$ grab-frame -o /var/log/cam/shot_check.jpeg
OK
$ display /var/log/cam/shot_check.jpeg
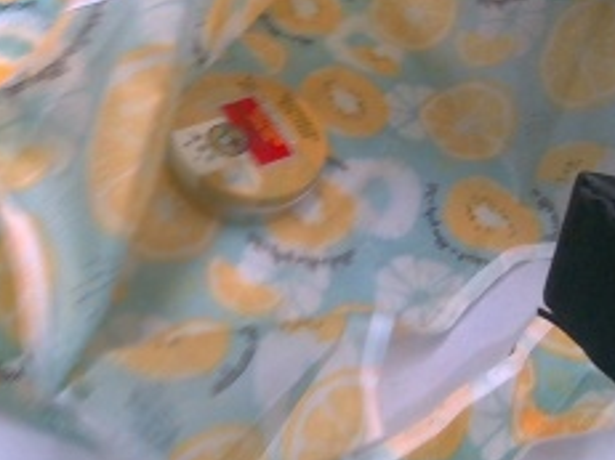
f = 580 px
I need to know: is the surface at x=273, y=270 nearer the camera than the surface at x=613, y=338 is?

nope

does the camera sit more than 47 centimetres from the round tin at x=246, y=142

nope

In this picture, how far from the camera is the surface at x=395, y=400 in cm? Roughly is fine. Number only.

24

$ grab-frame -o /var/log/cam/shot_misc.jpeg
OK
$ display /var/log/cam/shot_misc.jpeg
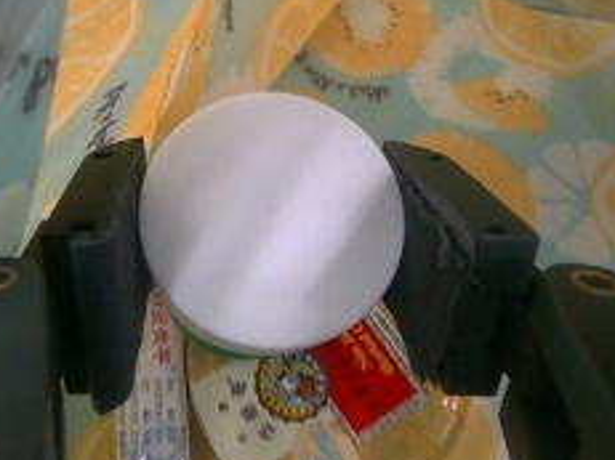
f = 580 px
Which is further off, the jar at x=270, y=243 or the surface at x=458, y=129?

surface at x=458, y=129

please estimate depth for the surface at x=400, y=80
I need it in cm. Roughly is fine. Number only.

20

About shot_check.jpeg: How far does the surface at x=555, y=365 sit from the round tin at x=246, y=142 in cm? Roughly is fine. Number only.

17

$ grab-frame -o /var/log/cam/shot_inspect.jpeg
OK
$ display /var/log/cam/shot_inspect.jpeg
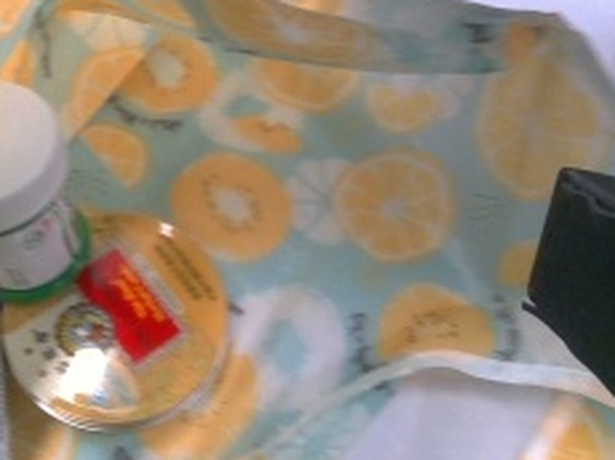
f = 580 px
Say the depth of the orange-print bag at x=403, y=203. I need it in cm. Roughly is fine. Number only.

24

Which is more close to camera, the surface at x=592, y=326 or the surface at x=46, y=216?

surface at x=592, y=326

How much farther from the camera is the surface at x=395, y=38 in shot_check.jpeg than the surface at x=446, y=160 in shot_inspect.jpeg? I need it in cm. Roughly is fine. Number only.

11

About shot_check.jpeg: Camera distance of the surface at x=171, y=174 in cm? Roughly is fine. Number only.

25

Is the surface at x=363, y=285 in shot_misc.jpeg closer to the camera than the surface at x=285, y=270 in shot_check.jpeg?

yep

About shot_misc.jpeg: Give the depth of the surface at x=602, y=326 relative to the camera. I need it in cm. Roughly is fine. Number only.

7

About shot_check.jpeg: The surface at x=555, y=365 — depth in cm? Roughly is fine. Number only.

27

